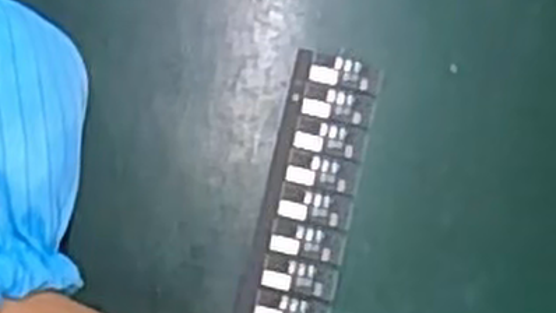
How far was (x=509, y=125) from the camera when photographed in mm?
324

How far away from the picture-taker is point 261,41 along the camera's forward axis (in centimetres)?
32.0

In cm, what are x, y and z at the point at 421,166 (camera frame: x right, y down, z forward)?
(4.1, 0.3, 31.7)

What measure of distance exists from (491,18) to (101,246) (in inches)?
5.25

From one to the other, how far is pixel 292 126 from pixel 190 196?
3.5 centimetres

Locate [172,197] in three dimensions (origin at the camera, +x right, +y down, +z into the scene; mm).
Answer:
(-30, 12, 309)

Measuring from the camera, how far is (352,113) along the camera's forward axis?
1.043 feet

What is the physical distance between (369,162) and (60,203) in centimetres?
9.3

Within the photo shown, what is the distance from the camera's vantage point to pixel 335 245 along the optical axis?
0.308 metres

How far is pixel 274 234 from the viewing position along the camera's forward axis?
1.005ft

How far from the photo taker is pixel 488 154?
0.321 meters

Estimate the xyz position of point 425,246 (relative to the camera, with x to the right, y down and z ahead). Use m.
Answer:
(0.041, 0.026, 0.312)

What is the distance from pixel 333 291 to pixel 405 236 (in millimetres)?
26

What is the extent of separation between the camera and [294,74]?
1.047 feet

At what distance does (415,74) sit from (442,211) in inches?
1.62

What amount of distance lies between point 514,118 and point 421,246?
4.8 cm

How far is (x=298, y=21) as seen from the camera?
0.323m

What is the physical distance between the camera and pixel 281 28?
322 mm
